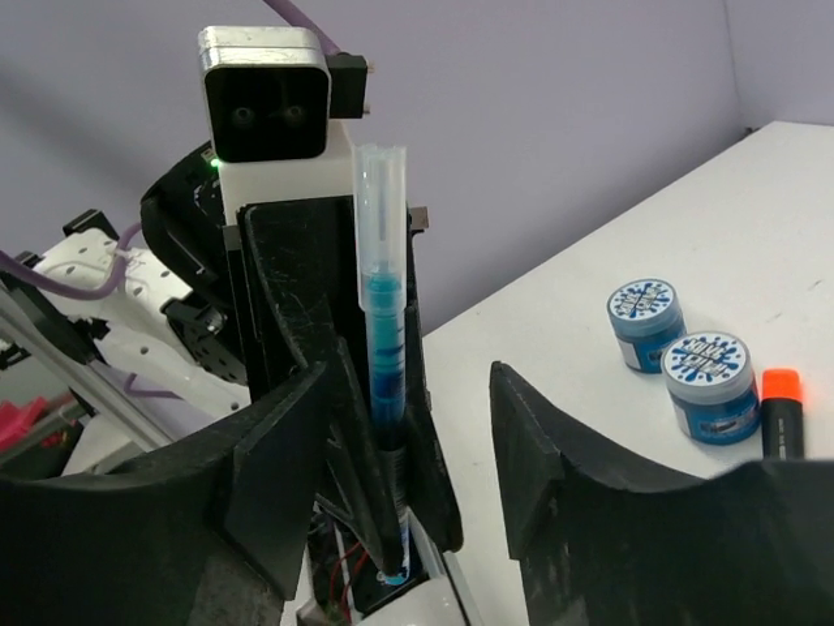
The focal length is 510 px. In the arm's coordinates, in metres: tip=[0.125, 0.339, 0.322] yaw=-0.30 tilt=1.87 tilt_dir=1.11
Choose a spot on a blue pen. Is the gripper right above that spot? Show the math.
Blue pen: at (378, 166)
Spot straight below the gripper: (417, 389)
Error right in the image ≈ 0.023 m (as if seen from straight overhead; perspective puts the point's pixel left of the landing spot)
Error up in the image ≈ -0.004 m
Image right, in the arm's axes = (cos(yaw), sin(yaw)) = (cos(-0.30), sin(-0.30)) = (0.955, -0.296)
Image up, in the arm's axes = (-sin(yaw), cos(yaw)) = (0.296, 0.955)
Move = error right * image right + error up * image up = 0.023 * (0.955, -0.296) + (-0.004) * (0.296, 0.955) = (0.021, -0.011) m
New position = tip + move = (0.125, 0.339) + (0.021, -0.011) = (0.146, 0.328) m
Distance to move = sqrt(0.021^2 + (-0.011)^2) = 0.024 m
Lined up (within 0.02 m)? 0.024 >= 0.02, so no
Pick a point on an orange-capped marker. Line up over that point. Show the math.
Orange-capped marker: at (783, 433)
Spot straight below the gripper: (417, 389)
Error right in the image ≈ 0.160 m
Error up in the image ≈ 0.164 m (as if seen from straight overhead; perspective puts the point's pixel below the landing spot)
Image right, in the arm's axes = (cos(yaw), sin(yaw)) = (cos(-0.30), sin(-0.30)) = (0.955, -0.296)
Image up, in the arm's axes = (-sin(yaw), cos(yaw)) = (0.296, 0.955)
Move = error right * image right + error up * image up = 0.160 * (0.955, -0.296) + 0.164 * (0.296, 0.955) = (0.201, 0.109) m
New position = tip + move = (0.125, 0.339) + (0.201, 0.109) = (0.326, 0.448) m
Distance to move = sqrt(0.201^2 + 0.109^2) = 0.229 m
Lined up to begin with (within 0.02 m)? 0.229 >= 0.02, so no
